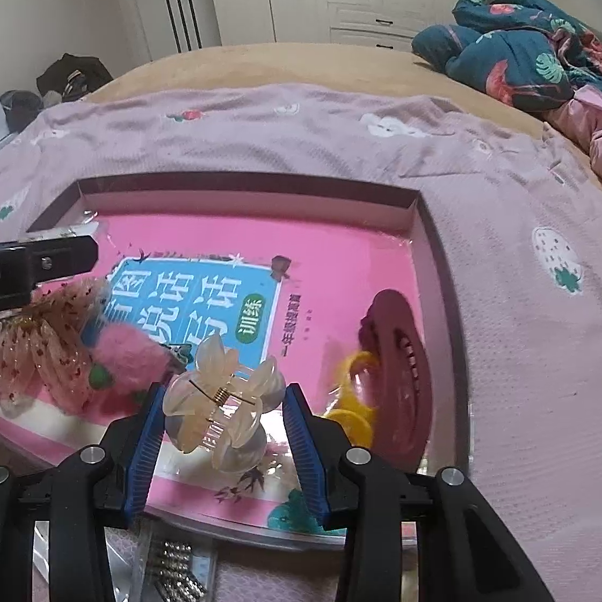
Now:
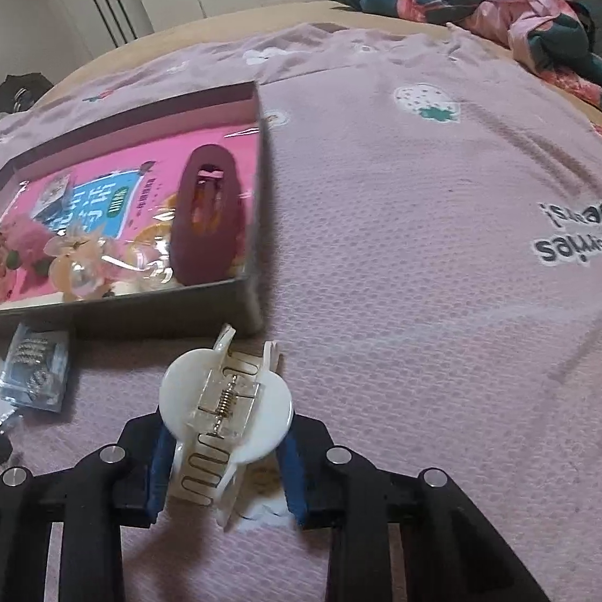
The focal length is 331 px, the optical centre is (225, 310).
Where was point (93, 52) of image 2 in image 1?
[153, 51]
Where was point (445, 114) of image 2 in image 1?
[573, 281]
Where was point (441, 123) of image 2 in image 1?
[571, 295]
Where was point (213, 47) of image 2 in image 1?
[320, 93]
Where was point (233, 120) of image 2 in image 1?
[374, 224]
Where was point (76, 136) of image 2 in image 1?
[176, 180]
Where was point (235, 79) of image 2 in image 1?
[365, 156]
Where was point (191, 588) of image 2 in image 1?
out of view
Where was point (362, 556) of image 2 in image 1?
on the gripper
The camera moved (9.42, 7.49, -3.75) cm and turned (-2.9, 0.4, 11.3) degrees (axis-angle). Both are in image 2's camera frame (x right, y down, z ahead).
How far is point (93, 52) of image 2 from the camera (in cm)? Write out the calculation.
Match in image 1: (153, 51)
Lens distortion: too large to triangulate
Estimated depth ~ 230.0 cm
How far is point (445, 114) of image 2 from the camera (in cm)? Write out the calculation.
Match in image 1: (573, 281)
Lens distortion: too large to triangulate
Estimated depth ~ 19.2 cm
